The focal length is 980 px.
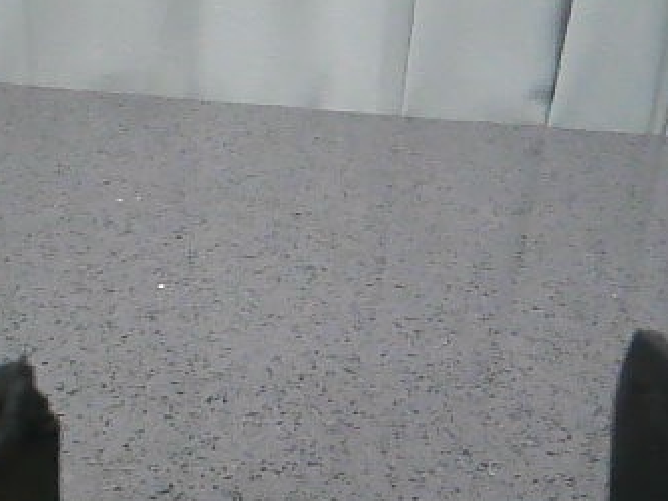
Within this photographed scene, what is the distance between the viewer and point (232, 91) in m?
0.763

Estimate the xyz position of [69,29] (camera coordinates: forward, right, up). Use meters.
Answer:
(0.734, -0.195, 0.164)

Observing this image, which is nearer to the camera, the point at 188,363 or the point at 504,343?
the point at 188,363

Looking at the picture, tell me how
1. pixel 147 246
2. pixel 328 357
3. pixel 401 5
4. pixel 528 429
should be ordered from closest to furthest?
pixel 528 429, pixel 328 357, pixel 147 246, pixel 401 5

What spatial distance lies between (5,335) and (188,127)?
0.896 ft

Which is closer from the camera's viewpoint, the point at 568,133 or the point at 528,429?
the point at 528,429

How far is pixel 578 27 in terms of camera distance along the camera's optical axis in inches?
28.64

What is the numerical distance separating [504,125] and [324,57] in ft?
0.489

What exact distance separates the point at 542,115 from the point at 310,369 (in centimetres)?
38.6

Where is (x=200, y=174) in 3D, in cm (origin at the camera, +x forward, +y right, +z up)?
(64.3, -8.7, 5.0)

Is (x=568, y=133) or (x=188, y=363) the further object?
(x=568, y=133)

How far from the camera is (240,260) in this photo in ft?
1.801

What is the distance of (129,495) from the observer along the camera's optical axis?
0.386m

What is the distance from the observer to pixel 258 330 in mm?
489

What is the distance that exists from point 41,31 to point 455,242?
361mm

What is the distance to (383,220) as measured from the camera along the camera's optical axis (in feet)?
1.988

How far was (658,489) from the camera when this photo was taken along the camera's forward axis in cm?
10.2

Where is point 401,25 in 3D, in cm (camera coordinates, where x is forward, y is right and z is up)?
(73.1, 5.0, 16.8)

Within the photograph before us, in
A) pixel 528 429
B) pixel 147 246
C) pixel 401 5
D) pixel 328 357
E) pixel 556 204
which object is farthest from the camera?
pixel 401 5

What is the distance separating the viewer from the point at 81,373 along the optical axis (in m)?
0.450

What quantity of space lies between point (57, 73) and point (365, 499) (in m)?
0.482

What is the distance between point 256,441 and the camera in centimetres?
41.8

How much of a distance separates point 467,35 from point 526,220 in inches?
7.21
